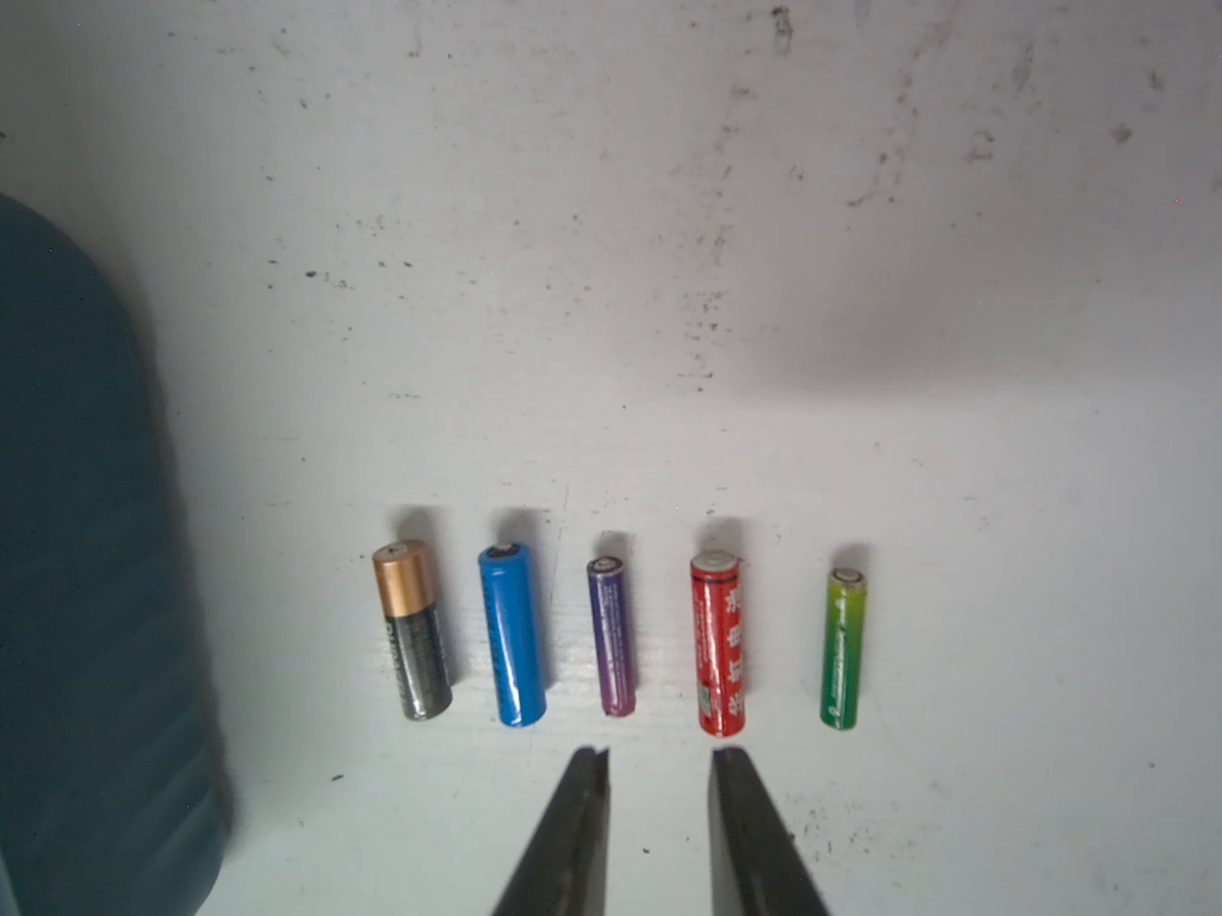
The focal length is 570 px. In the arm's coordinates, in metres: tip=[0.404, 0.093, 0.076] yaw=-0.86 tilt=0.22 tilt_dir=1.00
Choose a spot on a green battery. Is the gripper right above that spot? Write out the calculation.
Green battery: at (843, 616)
Spot straight below the gripper: (662, 586)
Error right in the image ≈ 0.048 m
Error up in the image ≈ -0.002 m
Image right, in the arm's axes = (cos(yaw), sin(yaw)) = (cos(-0.86), sin(-0.86)) = (0.652, -0.758)
Image up, in the arm's axes = (-sin(yaw), cos(yaw)) = (0.758, 0.652)
Move = error right * image right + error up * image up = 0.048 * (0.652, -0.758) + (-0.002) * (0.758, 0.652) = (0.030, -0.038) m
New position = tip + move = (0.404, 0.093) + (0.030, -0.038) = (0.434, 0.055) m
Length of the move = sqrt(0.030^2 + (-0.038)^2) = 0.048 m
Lined up (within 0.02 m)? 0.048 >= 0.02, so no
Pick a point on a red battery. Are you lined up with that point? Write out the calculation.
Red battery: at (714, 570)
Spot straight below the gripper: (662, 586)
Error right in the image ≈ 0.013 m
Error up in the image ≈ 0.010 m
Image right, in the arm's axes = (cos(yaw), sin(yaw)) = (cos(-0.86), sin(-0.86)) = (0.652, -0.758)
Image up, in the arm's axes = (-sin(yaw), cos(yaw)) = (0.758, 0.652)
Move = error right * image right + error up * image up = 0.013 * (0.652, -0.758) + 0.010 * (0.758, 0.652) = (0.016, -0.003) m
New position = tip + move = (0.404, 0.093) + (0.016, -0.003) = (0.420, 0.090) m
Length of the move = sqrt(0.016^2 + (-0.003)^2) = 0.016 m
Lined up (within 0.02 m)? 0.016 < 0.02, so yes
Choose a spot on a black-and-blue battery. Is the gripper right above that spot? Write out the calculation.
Black-and-blue battery: at (506, 559)
Spot straight below the gripper: (662, 586)
Error right in the image ≈ -0.041 m
Error up in the image ≈ 0.010 m
Image right, in the arm's axes = (cos(yaw), sin(yaw)) = (cos(-0.86), sin(-0.86)) = (0.652, -0.758)
Image up, in the arm's axes = (-sin(yaw), cos(yaw)) = (0.758, 0.652)
Move = error right * image right + error up * image up = -0.041 * (0.652, -0.758) + 0.010 * (0.758, 0.652) = (-0.019, 0.038) m
New position = tip + move = (0.404, 0.093) + (-0.019, 0.038) = (0.385, 0.131) m
Length of the move = sqrt((-0.019)^2 + 0.038^2) = 0.042 m
Lined up (within 0.02 m)? 0.042 >= 0.02, so no
